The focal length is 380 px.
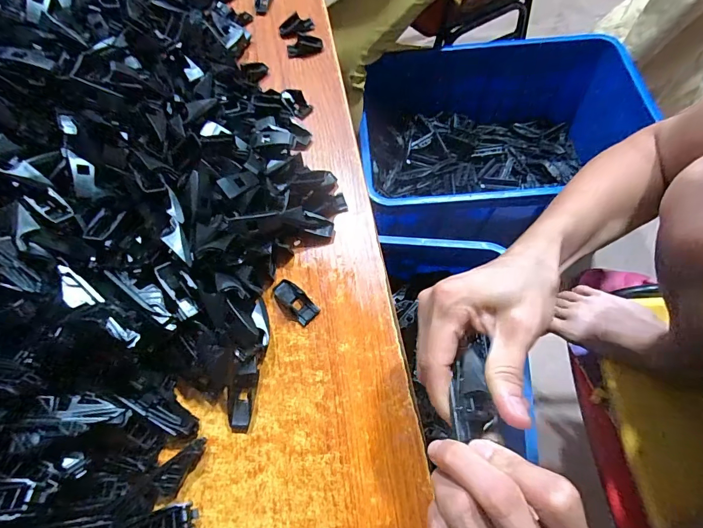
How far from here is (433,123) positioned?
34.60 inches

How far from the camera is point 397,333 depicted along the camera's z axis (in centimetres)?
30.0

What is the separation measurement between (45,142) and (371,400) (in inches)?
12.71

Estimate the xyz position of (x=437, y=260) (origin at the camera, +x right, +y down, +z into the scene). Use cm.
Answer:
(15.5, -0.6, 69.4)

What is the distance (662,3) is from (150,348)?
1.157 metres

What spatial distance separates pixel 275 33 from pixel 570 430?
894 mm

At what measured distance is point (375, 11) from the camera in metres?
0.673

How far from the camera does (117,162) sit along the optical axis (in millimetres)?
301

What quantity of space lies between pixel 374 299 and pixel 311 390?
0.284 ft

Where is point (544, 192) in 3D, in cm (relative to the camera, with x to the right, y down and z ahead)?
(34.7, -12.9, 69.6)

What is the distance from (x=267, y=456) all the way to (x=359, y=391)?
0.258 feet

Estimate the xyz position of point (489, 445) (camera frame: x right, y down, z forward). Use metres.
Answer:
(0.067, 0.088, 0.186)

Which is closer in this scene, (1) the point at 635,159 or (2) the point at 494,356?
(2) the point at 494,356

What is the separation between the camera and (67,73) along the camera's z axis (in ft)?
1.014

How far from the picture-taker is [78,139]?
0.302 m

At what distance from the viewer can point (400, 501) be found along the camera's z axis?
25.1 centimetres

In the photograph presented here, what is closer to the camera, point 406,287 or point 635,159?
point 635,159

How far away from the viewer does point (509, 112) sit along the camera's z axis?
1018 millimetres

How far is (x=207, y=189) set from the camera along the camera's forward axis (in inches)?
12.14

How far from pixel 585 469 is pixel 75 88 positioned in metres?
0.981

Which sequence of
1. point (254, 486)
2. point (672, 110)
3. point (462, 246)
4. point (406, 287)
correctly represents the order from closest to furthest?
1. point (254, 486)
2. point (462, 246)
3. point (406, 287)
4. point (672, 110)

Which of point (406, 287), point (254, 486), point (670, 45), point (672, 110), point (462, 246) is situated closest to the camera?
point (254, 486)

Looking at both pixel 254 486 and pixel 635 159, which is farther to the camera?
pixel 635 159
